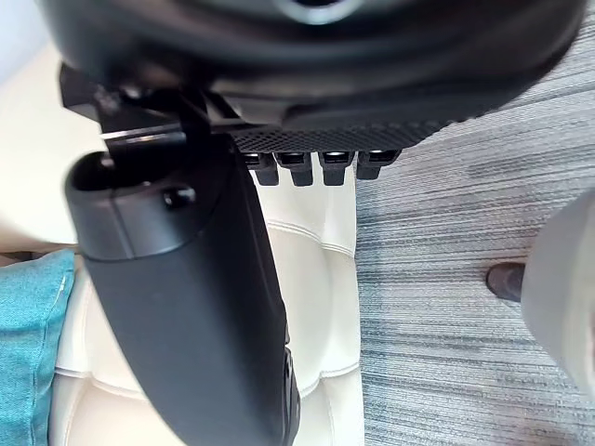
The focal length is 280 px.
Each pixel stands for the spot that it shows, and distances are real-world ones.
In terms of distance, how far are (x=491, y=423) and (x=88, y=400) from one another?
24.61 inches

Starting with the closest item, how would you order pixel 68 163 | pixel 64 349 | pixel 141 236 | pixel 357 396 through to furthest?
1. pixel 141 236
2. pixel 68 163
3. pixel 64 349
4. pixel 357 396

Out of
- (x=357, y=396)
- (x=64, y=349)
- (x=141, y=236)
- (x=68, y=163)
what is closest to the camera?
(x=141, y=236)

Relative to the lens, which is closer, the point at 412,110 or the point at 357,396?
the point at 412,110

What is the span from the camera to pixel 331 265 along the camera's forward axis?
45.1cm

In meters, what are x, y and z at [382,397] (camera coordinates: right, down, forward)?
(0.155, 0.340, 0.555)

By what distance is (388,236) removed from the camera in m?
0.61

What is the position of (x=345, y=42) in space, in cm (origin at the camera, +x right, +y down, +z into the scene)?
(0.6, -2.6, 3.9)

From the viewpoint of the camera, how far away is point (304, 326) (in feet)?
1.17

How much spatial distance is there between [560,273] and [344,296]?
283 millimetres

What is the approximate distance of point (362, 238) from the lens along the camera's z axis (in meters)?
0.63

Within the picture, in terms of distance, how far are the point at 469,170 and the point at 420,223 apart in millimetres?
142

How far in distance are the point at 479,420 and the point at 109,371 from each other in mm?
591

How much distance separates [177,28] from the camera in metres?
0.04

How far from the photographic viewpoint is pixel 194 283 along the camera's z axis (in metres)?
0.05

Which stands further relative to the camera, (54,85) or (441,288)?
(441,288)

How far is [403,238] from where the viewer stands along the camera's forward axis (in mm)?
594

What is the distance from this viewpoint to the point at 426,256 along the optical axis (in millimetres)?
568

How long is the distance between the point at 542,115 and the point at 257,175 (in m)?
0.67

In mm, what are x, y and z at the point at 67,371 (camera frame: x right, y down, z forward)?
(-329, 201, 380)

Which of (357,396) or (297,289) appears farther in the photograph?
(357,396)

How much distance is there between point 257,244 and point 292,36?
39 mm

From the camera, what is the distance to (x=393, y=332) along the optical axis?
0.57 metres
